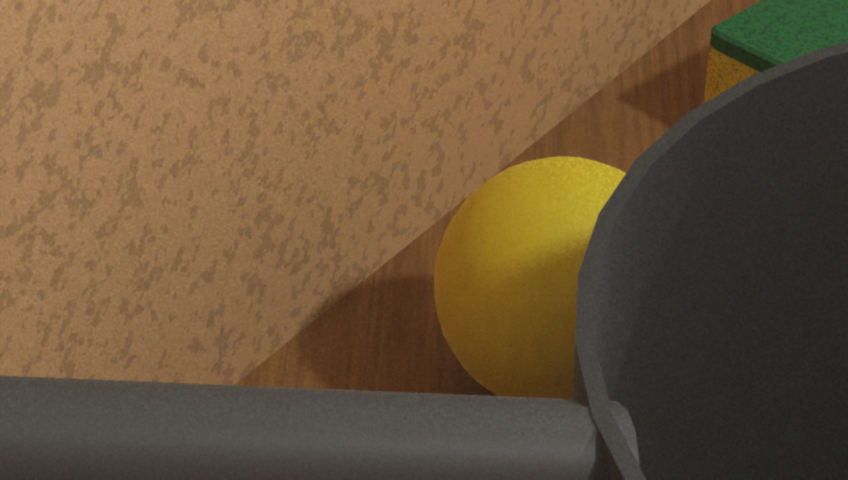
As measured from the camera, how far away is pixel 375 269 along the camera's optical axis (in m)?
0.56

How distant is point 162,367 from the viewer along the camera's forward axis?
1.620ft

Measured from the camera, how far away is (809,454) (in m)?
0.48

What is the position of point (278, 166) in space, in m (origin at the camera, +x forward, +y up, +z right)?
(0.503, 0.016, -0.032)

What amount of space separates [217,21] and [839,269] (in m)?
0.13

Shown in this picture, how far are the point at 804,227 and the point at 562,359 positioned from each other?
6.6cm

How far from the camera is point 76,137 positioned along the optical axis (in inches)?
17.30

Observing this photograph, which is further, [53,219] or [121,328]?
[121,328]

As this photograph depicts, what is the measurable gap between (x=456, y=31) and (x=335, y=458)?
23.8cm

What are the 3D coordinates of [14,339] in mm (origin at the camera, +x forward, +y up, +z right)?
(446, -19, -80)

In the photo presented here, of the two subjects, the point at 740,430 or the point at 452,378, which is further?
the point at 452,378

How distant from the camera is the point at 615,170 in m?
0.50

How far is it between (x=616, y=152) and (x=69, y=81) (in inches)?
8.08

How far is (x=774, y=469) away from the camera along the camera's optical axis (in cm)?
47.7

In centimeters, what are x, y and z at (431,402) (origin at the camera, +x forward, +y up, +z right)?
(33.4, -2.4, 0.1)

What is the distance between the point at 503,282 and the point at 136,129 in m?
0.08

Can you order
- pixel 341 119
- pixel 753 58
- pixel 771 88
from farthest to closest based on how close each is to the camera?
pixel 753 58, pixel 341 119, pixel 771 88

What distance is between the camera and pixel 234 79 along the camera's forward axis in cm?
47.7

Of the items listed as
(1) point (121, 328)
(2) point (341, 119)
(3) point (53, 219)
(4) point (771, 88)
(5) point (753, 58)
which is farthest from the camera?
(5) point (753, 58)

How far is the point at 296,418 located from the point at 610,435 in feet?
0.15

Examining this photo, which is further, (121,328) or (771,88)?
(121,328)

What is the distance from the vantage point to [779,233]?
438mm

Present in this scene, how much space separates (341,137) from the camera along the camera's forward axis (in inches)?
20.50
